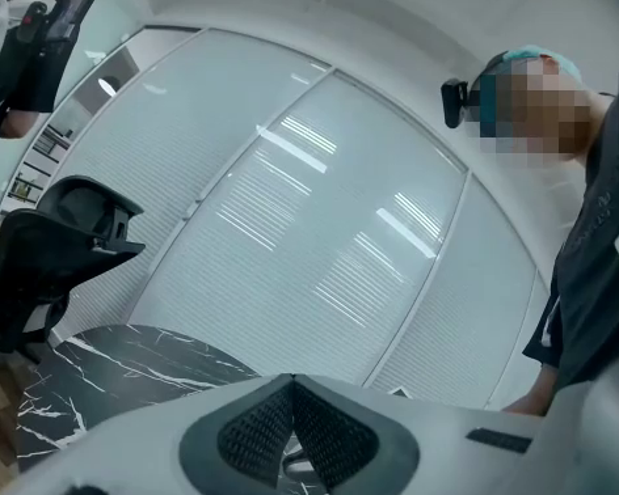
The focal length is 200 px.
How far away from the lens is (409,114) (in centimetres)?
111.5

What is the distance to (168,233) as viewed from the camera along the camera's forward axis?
738 mm

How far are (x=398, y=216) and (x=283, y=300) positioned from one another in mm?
679

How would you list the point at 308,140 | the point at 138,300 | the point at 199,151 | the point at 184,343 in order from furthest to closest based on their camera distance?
the point at 308,140 → the point at 199,151 → the point at 138,300 → the point at 184,343

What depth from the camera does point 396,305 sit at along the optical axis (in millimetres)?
866

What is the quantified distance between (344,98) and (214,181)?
88.8 centimetres

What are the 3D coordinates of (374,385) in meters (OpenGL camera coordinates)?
(0.319, -0.634, -0.773)

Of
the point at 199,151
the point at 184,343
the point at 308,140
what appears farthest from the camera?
the point at 308,140

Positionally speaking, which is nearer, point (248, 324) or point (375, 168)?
point (248, 324)

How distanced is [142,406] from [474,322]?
4.887 feet

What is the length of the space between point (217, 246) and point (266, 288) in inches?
10.76

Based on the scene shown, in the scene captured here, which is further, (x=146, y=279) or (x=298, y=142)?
(x=298, y=142)

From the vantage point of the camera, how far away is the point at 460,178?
3.671 feet

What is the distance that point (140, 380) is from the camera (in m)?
0.275

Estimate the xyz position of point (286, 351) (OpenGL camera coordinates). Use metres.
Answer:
(-0.090, -0.428, -0.737)

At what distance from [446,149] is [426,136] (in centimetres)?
15.6

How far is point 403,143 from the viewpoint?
42.06 inches

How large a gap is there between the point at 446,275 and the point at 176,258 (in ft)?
4.310

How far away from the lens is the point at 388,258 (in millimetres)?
901

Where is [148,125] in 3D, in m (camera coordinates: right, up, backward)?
(-0.834, 0.703, -0.812)

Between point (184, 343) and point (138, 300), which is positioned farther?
point (138, 300)

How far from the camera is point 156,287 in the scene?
69.0cm

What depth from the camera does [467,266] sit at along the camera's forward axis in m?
0.995
